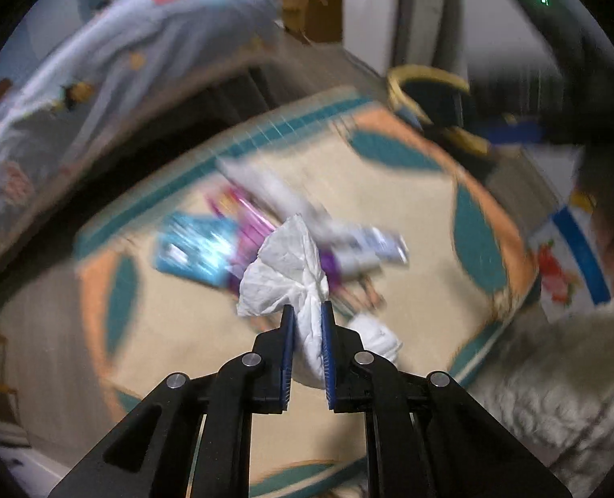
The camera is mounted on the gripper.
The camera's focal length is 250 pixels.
| nearer the camera, the crumpled white tissue seen at (284, 267) or the spot at pixel (209, 428) | the spot at pixel (209, 428) |
| the spot at pixel (375, 269) distance from viewpoint | 22.4 centimeters |
| the spot at pixel (301, 304) depth | 11.4 centimeters |
| camera depth of the spot at pixel (252, 325) | 20.8 centimeters |
